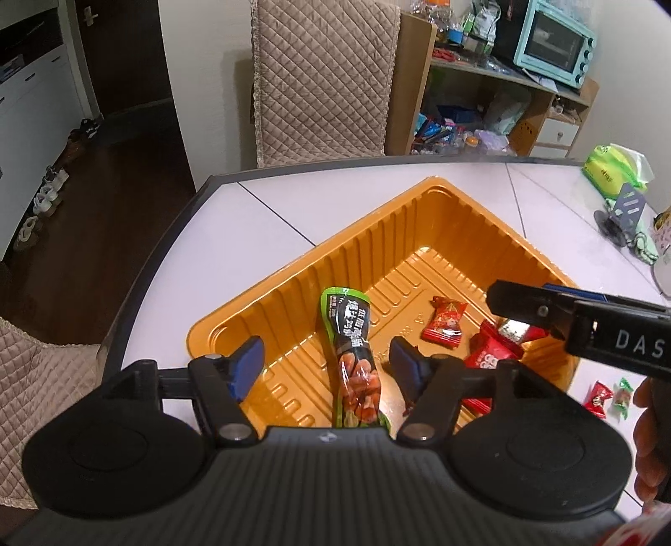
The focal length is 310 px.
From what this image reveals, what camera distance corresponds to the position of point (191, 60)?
85.6 cm

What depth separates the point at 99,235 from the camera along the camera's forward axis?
1251 mm

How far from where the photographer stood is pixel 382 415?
0.21 meters

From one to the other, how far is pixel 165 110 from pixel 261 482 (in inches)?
105.37

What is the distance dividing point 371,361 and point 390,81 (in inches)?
36.42

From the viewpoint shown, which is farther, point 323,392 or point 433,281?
point 433,281

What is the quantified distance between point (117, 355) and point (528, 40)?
1330 mm

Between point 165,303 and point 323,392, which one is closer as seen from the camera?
point 323,392

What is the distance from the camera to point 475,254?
11.33 inches

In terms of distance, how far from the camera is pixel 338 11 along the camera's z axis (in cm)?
67.1

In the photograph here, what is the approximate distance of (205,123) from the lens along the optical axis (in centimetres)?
108.8

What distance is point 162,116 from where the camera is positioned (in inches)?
77.91

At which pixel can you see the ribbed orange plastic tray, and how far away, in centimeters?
[420,219], 29.4 centimeters

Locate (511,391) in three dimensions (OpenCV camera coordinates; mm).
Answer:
(50, 34, 69)

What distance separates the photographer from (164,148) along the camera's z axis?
1.70 m

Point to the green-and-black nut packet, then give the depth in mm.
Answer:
(352, 357), 213 mm

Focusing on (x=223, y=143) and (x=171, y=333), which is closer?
(x=171, y=333)

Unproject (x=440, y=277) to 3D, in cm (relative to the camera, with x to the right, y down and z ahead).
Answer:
(11.4, 1.2, 30.1)

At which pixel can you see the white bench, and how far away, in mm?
(269, 210), 348 mm

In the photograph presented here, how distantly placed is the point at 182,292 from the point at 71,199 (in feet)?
6.24
